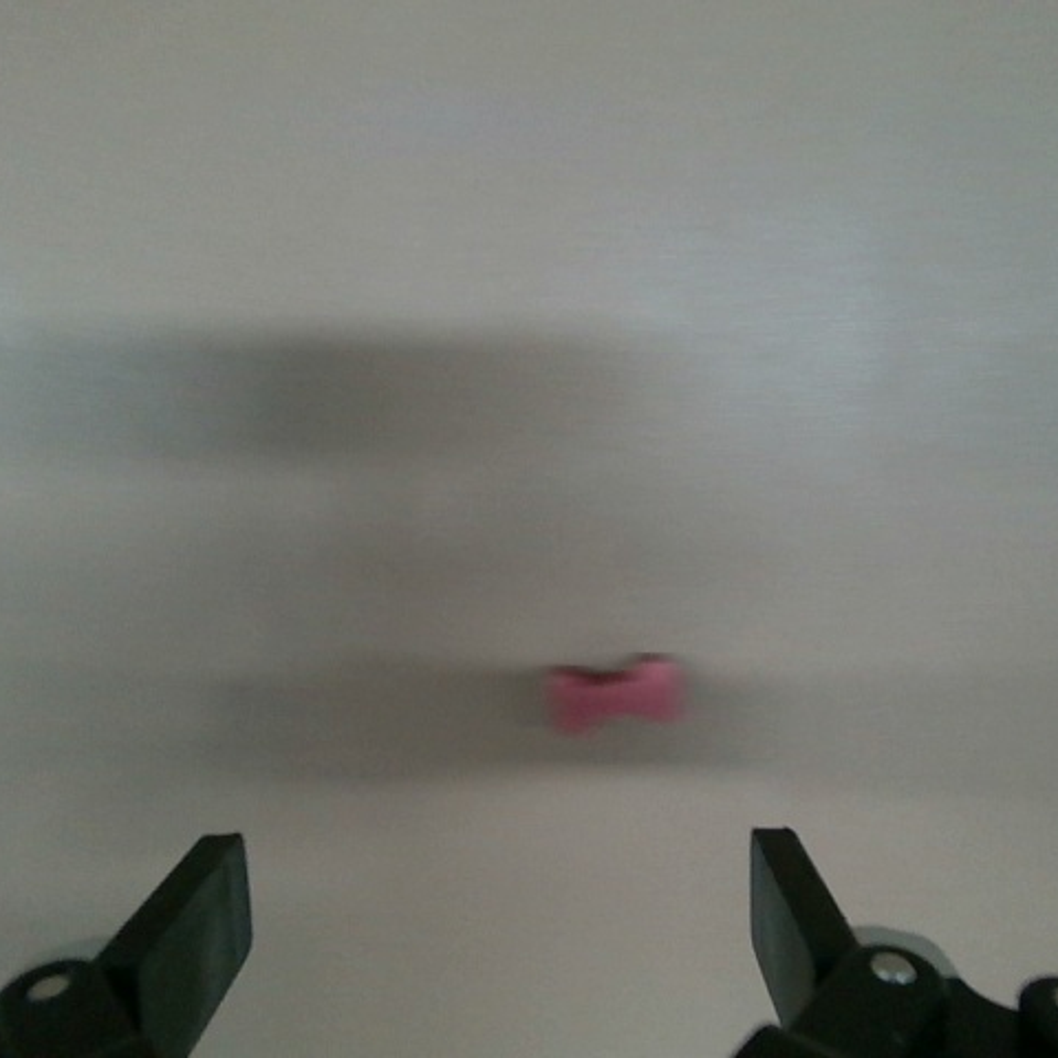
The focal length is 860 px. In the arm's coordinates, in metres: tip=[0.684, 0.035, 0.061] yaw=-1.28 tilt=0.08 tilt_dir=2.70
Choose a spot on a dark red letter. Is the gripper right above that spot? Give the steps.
Dark red letter: at (616, 693)
Where the gripper would land: (528, 712)
Offset right in the image ≈ 0.023 m
Offset up in the image ≈ 0.007 m
Image right, in the arm's axes = (cos(yaw), sin(yaw)) = (cos(-1.28), sin(-1.28)) = (0.287, -0.958)
Image up, in the arm's axes = (-sin(yaw), cos(yaw)) = (0.958, 0.287)
Move = offset right · image right + offset up · image up = 0.023 · (0.287, -0.958) + 0.007 · (0.958, 0.287) = (0.013, -0.020) m
New position = tip + move = (0.684, 0.035) + (0.013, -0.020) = (0.697, 0.015) m
Distance to move = √(0.013² + (-0.020)²) = 0.024 m
Lined up (within 0.02 m)? 0.024 ≥ 0.02, so no
